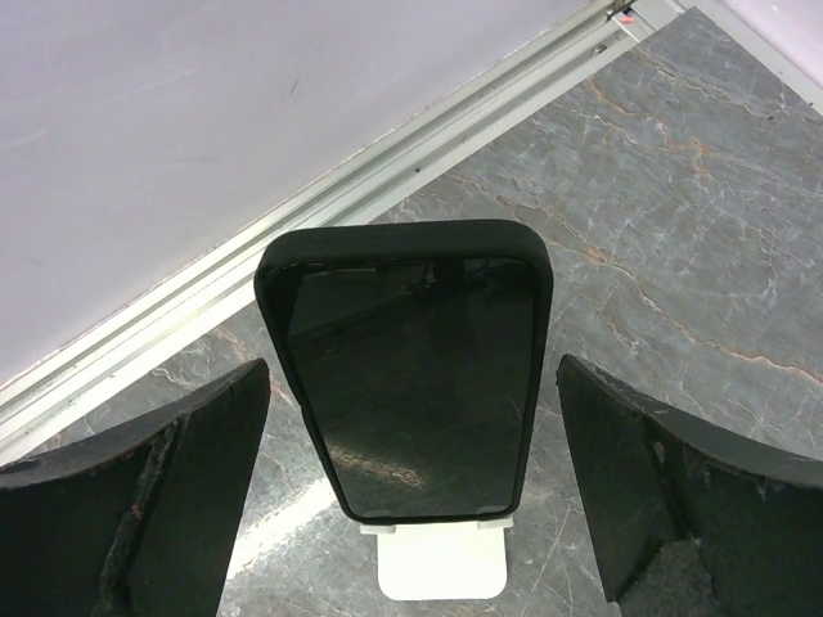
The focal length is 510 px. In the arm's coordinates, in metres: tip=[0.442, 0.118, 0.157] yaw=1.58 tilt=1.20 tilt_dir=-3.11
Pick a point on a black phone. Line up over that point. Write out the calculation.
Black phone: pixel (406, 328)
Where the gripper would land: (413, 373)
Error right in the picture ≈ -0.001 m
Error up in the picture ≈ 0.008 m
Picture right, in the arm's axes = (cos(yaw), sin(yaw)) = (cos(1.58), sin(1.58)) = (-0.009, 1.000)
Picture up, in the arm's axes = (-sin(yaw), cos(yaw)) = (-1.000, -0.009)
Move = error right · picture right + error up · picture up = -0.001 · (-0.009, 1.000) + 0.008 · (-1.000, -0.009) = (-0.008, -0.001) m
Goal = tip + move = (0.442, 0.118) + (-0.008, -0.001) = (0.434, 0.117) m
Distance to move = √((-0.008)² + (-0.001)²) = 0.008 m
Lined up already (within 0.02 m)? 0.008 < 0.02, so yes
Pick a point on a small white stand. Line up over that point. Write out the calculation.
Small white stand: pixel (435, 559)
Where the gripper would land: (413, 373)
Error right in the picture ≈ 0.004 m
Error up in the picture ≈ -0.071 m
Picture right, in the arm's axes = (cos(yaw), sin(yaw)) = (cos(1.58), sin(1.58)) = (-0.009, 1.000)
Picture up, in the arm's axes = (-sin(yaw), cos(yaw)) = (-1.000, -0.009)
Move = error right · picture right + error up · picture up = 0.004 · (-0.009, 1.000) + (-0.071) · (-1.000, -0.009) = (0.071, 0.005) m
Goal = tip + move = (0.442, 0.118) + (0.071, 0.005) = (0.513, 0.123) m
Distance to move = √(0.071² + 0.005²) = 0.071 m
Lined up already (within 0.02 m)? 0.071 ≥ 0.02, so no
